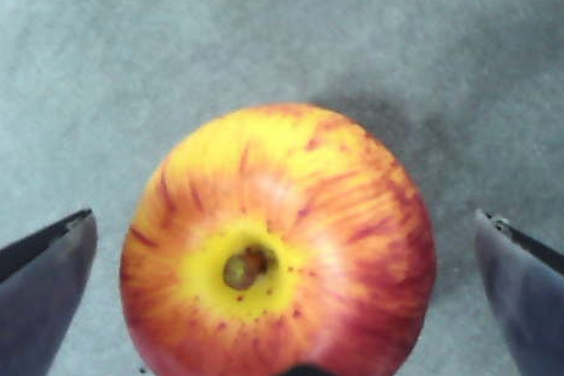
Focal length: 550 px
To line the gripper up with the apple seen at (276,256), it needs to move 0.004 metres left.
